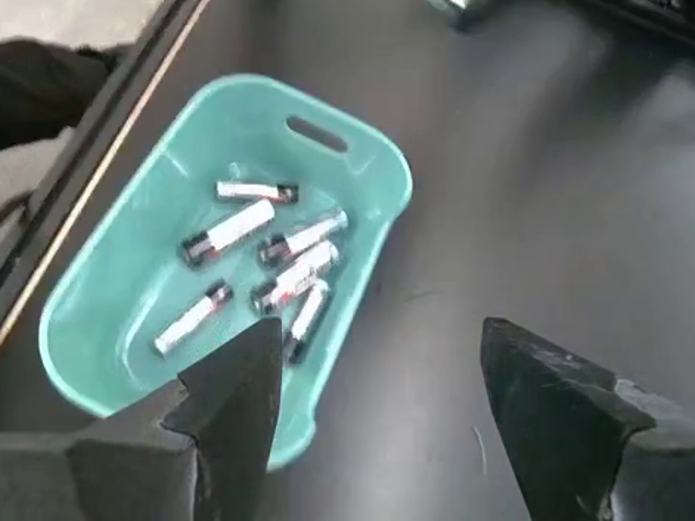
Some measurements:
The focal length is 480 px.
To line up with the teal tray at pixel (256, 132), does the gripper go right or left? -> Left
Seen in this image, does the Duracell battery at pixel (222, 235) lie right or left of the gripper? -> Left
